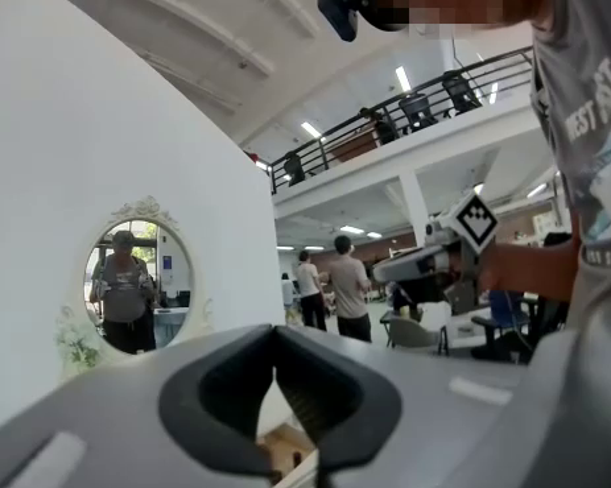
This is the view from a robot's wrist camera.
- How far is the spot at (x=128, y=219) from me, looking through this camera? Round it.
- Around 61 centimeters.
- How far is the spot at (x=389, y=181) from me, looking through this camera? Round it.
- Around 288 centimeters.
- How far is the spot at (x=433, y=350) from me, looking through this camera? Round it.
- Around 151 centimeters.
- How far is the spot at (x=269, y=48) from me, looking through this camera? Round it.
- Around 332 centimeters.
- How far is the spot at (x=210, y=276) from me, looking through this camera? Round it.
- Around 92 centimeters.
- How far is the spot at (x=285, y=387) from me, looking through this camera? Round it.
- Around 10 centimeters.
